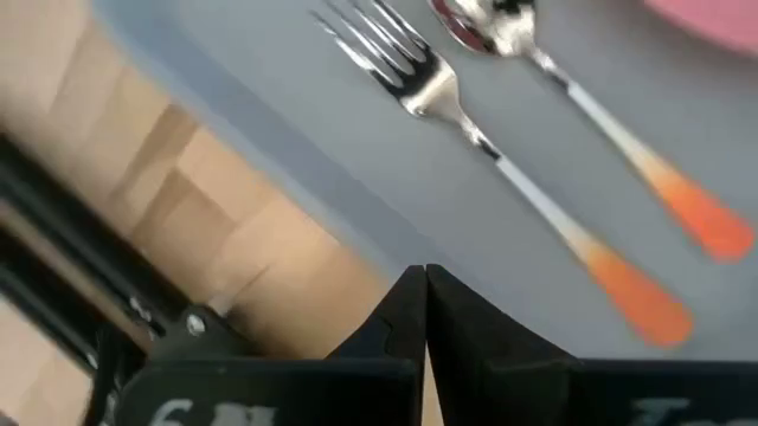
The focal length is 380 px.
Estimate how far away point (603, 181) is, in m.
0.163
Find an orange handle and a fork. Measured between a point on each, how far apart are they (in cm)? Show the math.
Orange handle: pixel (656, 314), depth ≈ 17.1 cm
Fork: pixel (419, 82), depth ≈ 16.8 cm
Gap in the image plane ≈ 14.9 cm
Depth gap = 17.1 - 16.8 = 0.3 cm
Straight-line distance = √(gap in the image plane² + depth gap²) = √(14.9² + 0.3²) = 14.9 cm
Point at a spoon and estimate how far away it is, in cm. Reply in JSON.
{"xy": [490, 24], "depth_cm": 15.7}
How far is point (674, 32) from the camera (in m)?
0.146
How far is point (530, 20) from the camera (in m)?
0.153
